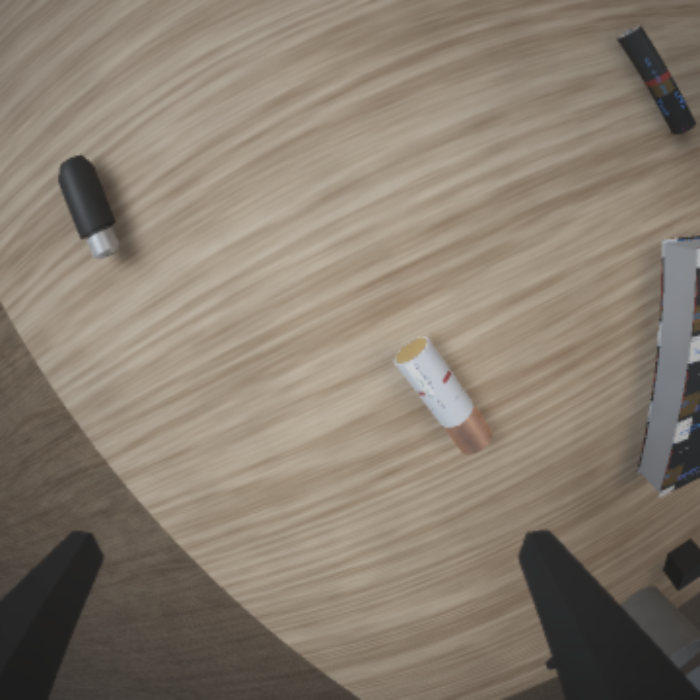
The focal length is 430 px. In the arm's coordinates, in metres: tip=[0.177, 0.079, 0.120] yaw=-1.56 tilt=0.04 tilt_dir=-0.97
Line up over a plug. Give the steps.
Plug: pixel (88, 205)
Where the gripper would land: (311, 349)
Error right in the image ~ -0.102 m
Error up in the image ~ 0.085 m
Image right, in the arm's axes = (cos(yaw), sin(yaw)) = (cos(-1.56), sin(-1.56)) = (0.011, -1.000)
Image up, in the arm's axes = (-sin(yaw), cos(yaw)) = (1.000, 0.011)
Move = error right * image right + error up * image up = -0.102 * (0.011, -1.000) + 0.085 * (1.000, 0.011) = (0.084, 0.103) m
Goal = tip + move = (0.177, 0.079) + (0.084, 0.103) = (0.261, 0.182) m
Distance to move = sqrt(0.084**2 + 0.103**2) = 0.133 m
Already lined up (within 0.02 m)? 0.133 >= 0.02, so no
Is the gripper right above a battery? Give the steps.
Battery: pixel (444, 395)
Where the gripper would land: (311, 349)
Error right in the image ~ 0.065 m
Error up in the image ~ -0.019 m
Image right, in the arm's axes = (cos(yaw), sin(yaw)) = (cos(-1.56), sin(-1.56)) = (0.011, -1.000)
Image up, in the arm's axes = (-sin(yaw), cos(yaw)) = (1.000, 0.011)
Move = error right * image right + error up * image up = 0.065 * (0.011, -1.000) + (-0.019) * (1.000, 0.011) = (-0.018, -0.065) m
Goal = tip + move = (0.177, 0.079) + (-0.018, -0.065) = (0.159, 0.014) m
Distance to move = sqrt((-0.018)**2 + (-0.065)**2) = 0.067 m
Lined up (within 0.02 m)? 0.067 >= 0.02, so no
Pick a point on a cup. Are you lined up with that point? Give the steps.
Cup: pixel (664, 625)
Where the gripper would land: (311, 349)
Error right in the image ~ 0.331 m
Error up in the image ~ -0.289 m
Image right, in the arm's axes = (cos(yaw), sin(yaw)) = (cos(-1.56), sin(-1.56)) = (0.011, -1.000)
Image up, in the arm's axes = (-sin(yaw), cos(yaw)) = (1.000, 0.011)
Move = error right * image right + error up * image up = 0.331 * (0.011, -1.000) + (-0.289) * (1.000, 0.011) = (-0.285, -0.334) m
Goal = tip + move = (0.177, 0.079) + (-0.285, -0.334) = (-0.108, -0.255) m
Distance to move = sqrt((-0.285)**2 + (-0.334)**2) = 0.439 m
Lined up (within 0.02 m)? 0.439 >= 0.02, so no
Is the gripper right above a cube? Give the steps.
Cube: pixel (685, 564)
Where the gripper would land: (311, 349)
Error right in the image ~ 0.354 m
Error up in the image ~ -0.237 m
Image right, in the arm's axes = (cos(yaw), sin(yaw)) = (cos(-1.56), sin(-1.56)) = (0.011, -1.000)
Image up, in the arm's axes = (-sin(yaw), cos(yaw)) = (1.000, 0.011)
Move = error right * image right + error up * image up = 0.354 * (0.011, -1.000) + (-0.237) * (1.000, 0.011) = (-0.233, -0.357) m
Goal = tip + move = (0.177, 0.079) + (-0.233, -0.357) = (-0.056, -0.278) m
Distance to move = sqrt((-0.233)**2 + (-0.357)**2) = 0.426 m
Lined up (within 0.02 m)? 0.426 >= 0.02, so no
